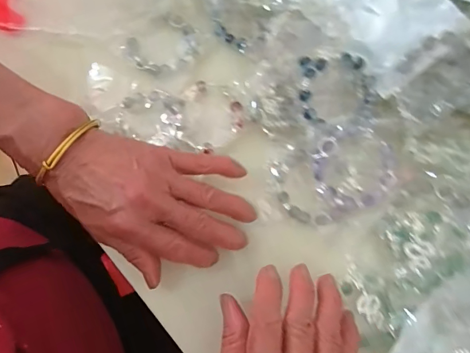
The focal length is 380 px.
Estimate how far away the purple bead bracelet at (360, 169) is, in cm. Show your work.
Endpoints: (339, 131), (338, 221)
Real size ≈ 6.8 cm
Size in the image = √((339 - 338)² + (221 - 131)²) = 90 px
Distance = focal length · real size / size in the image = 380 · 6.8 / 90 = 28.7 cm
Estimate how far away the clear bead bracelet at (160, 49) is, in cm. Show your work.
Endpoints: (135, 66), (193, 27)
Real size ≈ 6.2 cm
Size in the image = √((193 - 135)² + (66 - 27)²) = 70 px
Distance = focal length · real size / size in the image = 380 · 6.2 / 70 = 33.7 cm
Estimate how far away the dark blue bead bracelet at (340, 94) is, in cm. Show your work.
Endpoints: (298, 95), (373, 95)
Real size ≈ 5.9 cm
Size in the image = 373 - 298 = 75 px
Distance = focal length · real size / size in the image = 380 · 5.9 / 75 = 29.9 cm
